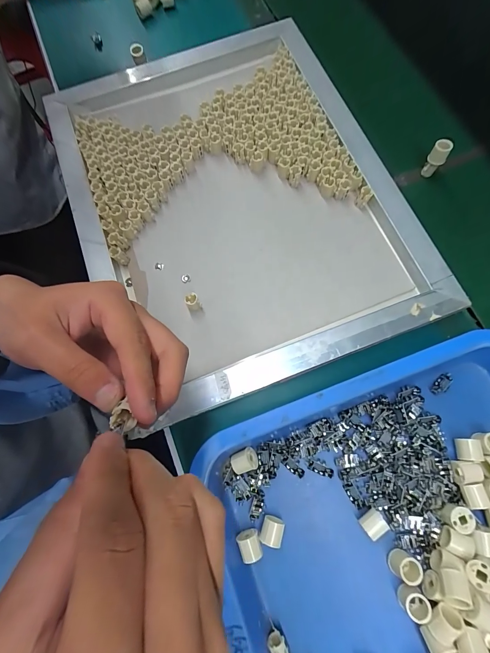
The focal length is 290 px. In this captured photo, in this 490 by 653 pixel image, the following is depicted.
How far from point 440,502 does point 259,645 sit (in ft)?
0.63

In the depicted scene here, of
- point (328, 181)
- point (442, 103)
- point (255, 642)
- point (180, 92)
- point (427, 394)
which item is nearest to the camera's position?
point (255, 642)

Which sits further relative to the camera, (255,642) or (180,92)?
(180,92)

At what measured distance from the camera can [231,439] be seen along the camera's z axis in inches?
10.28

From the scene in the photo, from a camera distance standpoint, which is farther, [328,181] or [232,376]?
[328,181]

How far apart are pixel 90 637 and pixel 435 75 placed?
0.89 meters

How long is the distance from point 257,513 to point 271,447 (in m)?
0.06

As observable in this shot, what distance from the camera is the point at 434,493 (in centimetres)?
26.3

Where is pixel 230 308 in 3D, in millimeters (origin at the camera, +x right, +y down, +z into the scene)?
(-16, -21, 340)

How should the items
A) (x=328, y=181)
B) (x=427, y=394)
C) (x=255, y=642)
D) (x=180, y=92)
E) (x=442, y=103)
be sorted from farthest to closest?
(x=442, y=103) > (x=180, y=92) > (x=328, y=181) > (x=427, y=394) > (x=255, y=642)

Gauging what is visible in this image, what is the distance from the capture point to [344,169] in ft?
1.15

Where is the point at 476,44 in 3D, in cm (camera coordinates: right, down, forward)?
(44.2, -53.8, 56.3)

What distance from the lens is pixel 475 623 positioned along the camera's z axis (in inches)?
8.55

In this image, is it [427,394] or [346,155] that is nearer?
[427,394]

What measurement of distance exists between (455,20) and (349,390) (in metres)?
0.65

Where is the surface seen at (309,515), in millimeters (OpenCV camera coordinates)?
(60, 175, 272)

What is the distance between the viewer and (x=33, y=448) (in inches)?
12.02

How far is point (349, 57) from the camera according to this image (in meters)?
0.49

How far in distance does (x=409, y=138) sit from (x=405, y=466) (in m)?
0.84

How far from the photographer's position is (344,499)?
0.27 meters

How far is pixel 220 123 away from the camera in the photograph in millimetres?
373

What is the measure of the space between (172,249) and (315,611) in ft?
1.26

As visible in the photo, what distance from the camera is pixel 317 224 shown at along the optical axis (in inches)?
14.51
